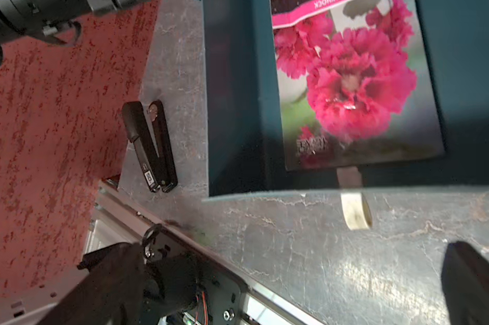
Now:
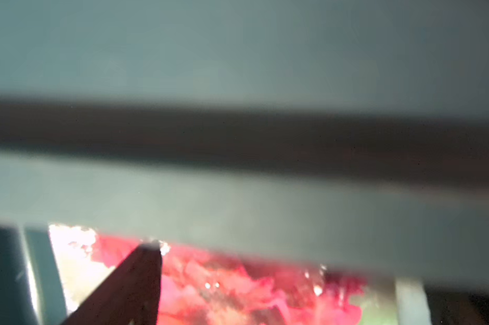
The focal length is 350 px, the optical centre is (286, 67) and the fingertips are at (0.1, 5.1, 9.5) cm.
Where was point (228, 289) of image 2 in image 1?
[349, 65]
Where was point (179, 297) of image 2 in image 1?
[328, 77]
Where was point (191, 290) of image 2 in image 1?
[334, 71]
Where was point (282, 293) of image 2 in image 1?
[372, 56]
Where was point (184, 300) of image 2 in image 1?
[330, 77]
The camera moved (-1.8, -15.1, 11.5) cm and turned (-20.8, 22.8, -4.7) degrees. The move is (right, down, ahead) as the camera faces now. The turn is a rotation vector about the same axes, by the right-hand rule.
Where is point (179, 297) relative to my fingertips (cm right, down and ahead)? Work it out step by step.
Same point in image 1: (328, 77)
Lens distortion: small
Corrected for the turn = (328, 77) rotated by (20.8, -22.8, 4.7) degrees = (187, -61)
Disparity in y = -61 - 297 = -358 px
Pixels from centre = -61 - 67 = -128 px
Depth = (focal length × move down - pixels from centre × move ahead) / disparity = (350 × (-15.1) - (-128) × 11.5) / (-358) = (-5285 - (-1472)) / (-358) = -3813 / (-358) = 10.7 cm
Right of the camera ≈ -3.3 cm
Down from the camera ≈ 6.6 cm
Offset = (right, down, depth) - fingertips = (-3.3, 6.6, 10.7) - (0.1, 5.1, 9.5) = (-3.4, 1.5, 1.2) cm
If I closed now, would that point be between the fingertips? no
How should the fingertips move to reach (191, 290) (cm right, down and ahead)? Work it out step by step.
Same point in image 1: (334, 71)
Lens distortion: small
Corrected for the turn = (334, 71) rotated by (20.8, -22.8, 4.7) degrees = (194, -67)
Disparity in y = -67 - 290 = -357 px
Pixels from centre = -67 - 67 = -134 px
Depth = (focal length × move down - pixels from centre × move ahead) / disparity = (350 × (-15.1) - (-134) × 11.5) / (-357) = (-5285 - (-1541)) / (-357) = -3744 / (-357) = 10.5 cm
Right of the camera ≈ -2.9 cm
Down from the camera ≈ 6.3 cm
Offset = (right, down, depth) - fingertips = (-2.9, 6.3, 10.5) - (0.1, 5.1, 9.5) = (-3.0, 1.2, 1.0) cm
If I closed now, would that point be between the fingertips? maybe
